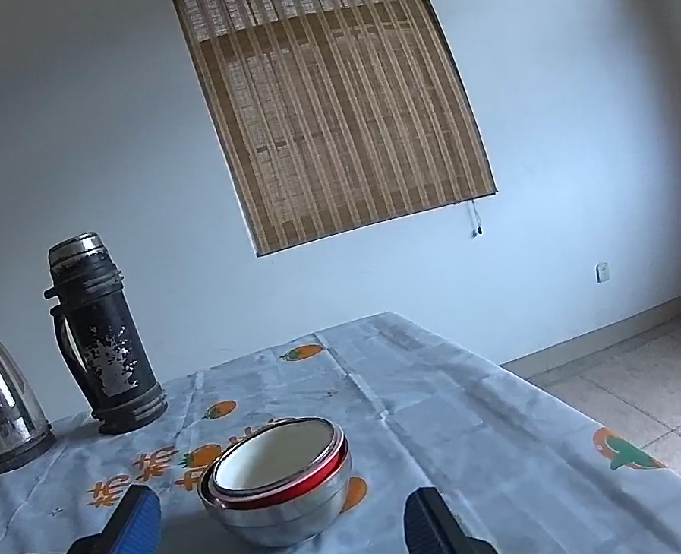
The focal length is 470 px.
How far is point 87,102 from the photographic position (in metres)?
1.810

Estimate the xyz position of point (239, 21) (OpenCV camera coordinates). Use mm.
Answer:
(-422, -1235, 1946)

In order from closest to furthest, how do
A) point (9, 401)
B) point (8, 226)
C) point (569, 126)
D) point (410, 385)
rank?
point (410, 385), point (9, 401), point (8, 226), point (569, 126)

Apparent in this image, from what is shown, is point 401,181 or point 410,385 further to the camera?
point 401,181

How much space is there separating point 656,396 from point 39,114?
10.159 ft

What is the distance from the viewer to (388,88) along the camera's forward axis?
208.3 cm

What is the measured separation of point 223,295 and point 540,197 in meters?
1.644

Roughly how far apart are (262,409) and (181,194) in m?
1.523

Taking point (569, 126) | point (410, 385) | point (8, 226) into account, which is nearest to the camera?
point (410, 385)

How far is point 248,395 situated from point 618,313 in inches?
96.44

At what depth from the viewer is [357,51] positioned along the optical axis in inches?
80.69

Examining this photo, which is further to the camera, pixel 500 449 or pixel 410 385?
pixel 410 385

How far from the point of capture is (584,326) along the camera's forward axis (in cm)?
234.7

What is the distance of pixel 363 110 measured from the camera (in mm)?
2074

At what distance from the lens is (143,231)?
75.03 inches

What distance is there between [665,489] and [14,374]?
95.5 cm

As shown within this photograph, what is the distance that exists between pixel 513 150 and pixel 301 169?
3.505 ft

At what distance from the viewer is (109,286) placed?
2.243 ft

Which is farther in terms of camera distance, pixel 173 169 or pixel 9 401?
pixel 173 169

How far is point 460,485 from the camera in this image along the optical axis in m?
0.354

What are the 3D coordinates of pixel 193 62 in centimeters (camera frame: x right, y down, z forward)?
(-61.9, -100.8, 190.5)

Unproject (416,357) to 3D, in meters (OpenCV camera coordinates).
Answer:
(0.113, 0.116, 0.679)

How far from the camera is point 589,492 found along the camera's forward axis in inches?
11.57
